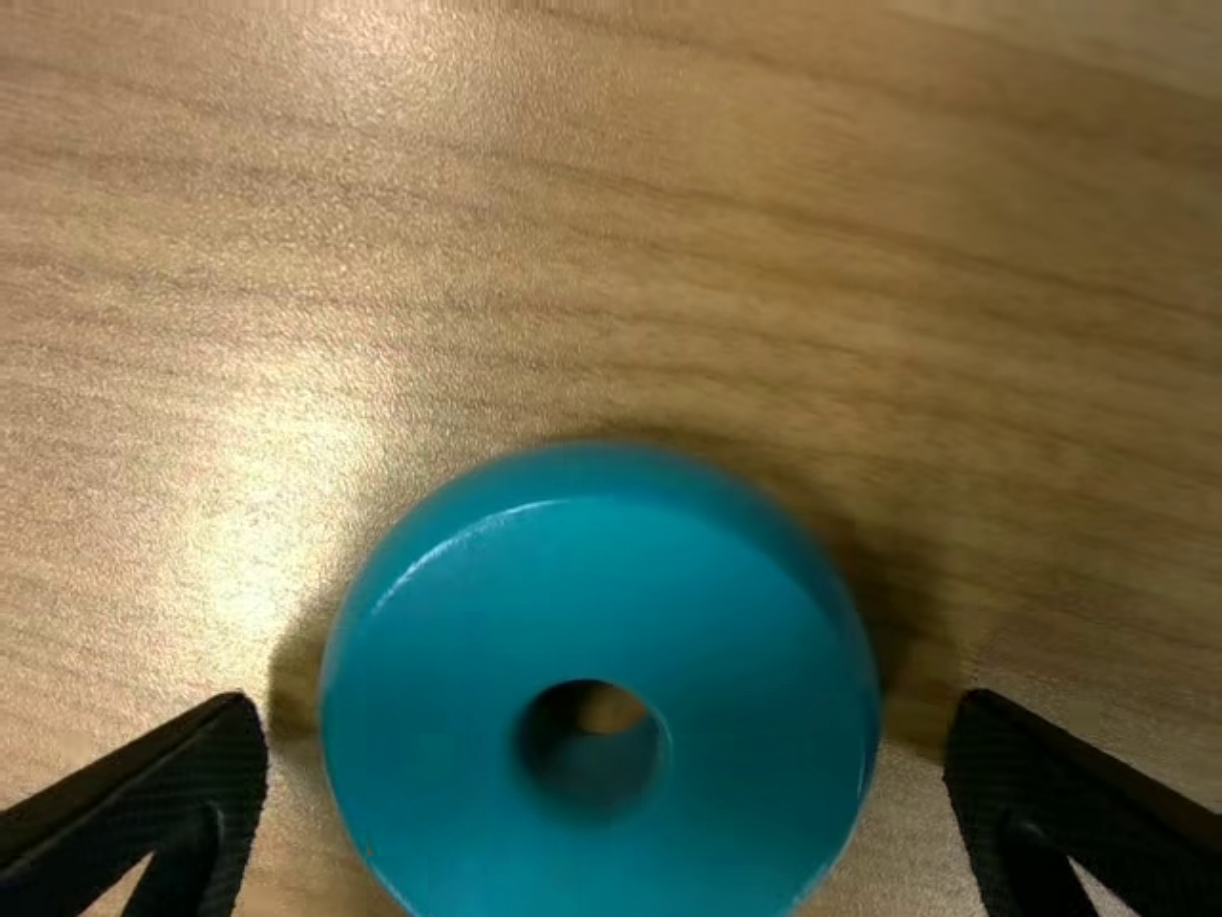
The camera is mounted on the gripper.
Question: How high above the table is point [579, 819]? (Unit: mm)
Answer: Its height is 19 millimeters.

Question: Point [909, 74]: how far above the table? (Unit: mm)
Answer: It's 0 millimeters up.

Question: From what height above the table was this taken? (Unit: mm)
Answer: The camera is at 90 millimeters.

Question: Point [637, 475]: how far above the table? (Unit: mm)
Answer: Its height is 17 millimeters.

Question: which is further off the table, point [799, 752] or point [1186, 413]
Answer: Point [799, 752] is higher.

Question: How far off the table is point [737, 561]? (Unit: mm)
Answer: It's 20 millimeters up.

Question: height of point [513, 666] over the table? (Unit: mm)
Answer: Its height is 20 millimeters.

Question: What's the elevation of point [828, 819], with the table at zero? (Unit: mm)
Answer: Its height is 20 millimeters.

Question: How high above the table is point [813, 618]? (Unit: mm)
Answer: It's 19 millimeters up.

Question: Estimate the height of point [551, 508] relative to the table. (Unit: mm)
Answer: Its height is 20 millimeters.

